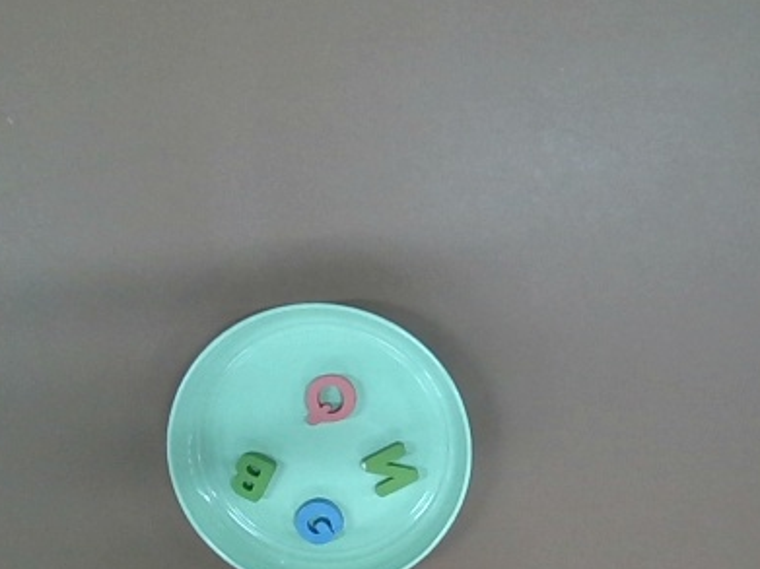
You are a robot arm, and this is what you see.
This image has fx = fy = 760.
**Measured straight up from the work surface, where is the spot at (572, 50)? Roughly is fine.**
0 cm

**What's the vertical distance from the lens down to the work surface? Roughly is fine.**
50 cm

